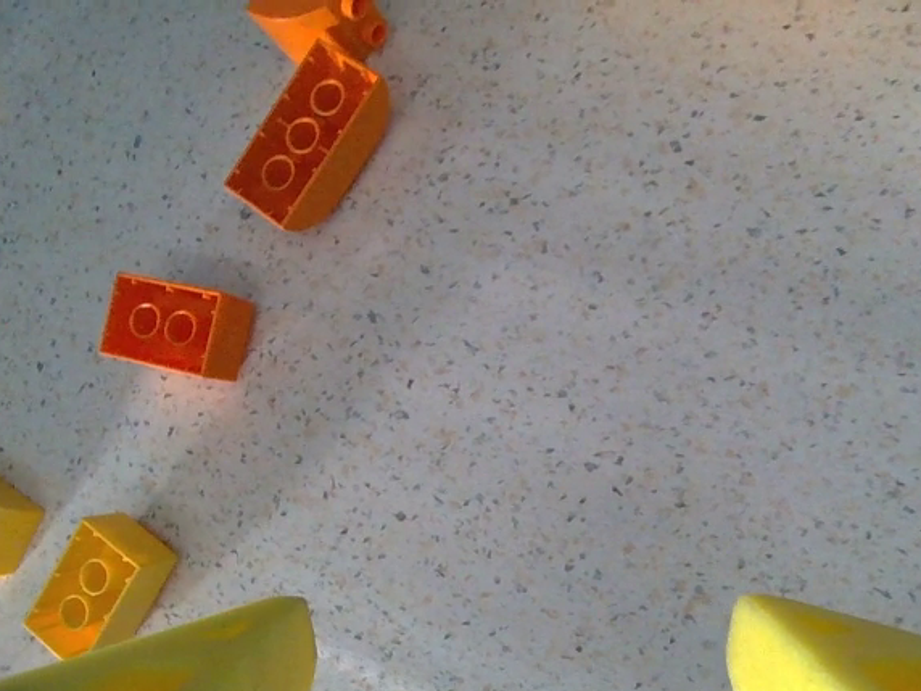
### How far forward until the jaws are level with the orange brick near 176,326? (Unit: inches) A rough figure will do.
6 in

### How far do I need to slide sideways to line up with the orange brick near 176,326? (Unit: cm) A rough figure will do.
Left by 12 cm

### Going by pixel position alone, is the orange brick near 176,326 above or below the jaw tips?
Above

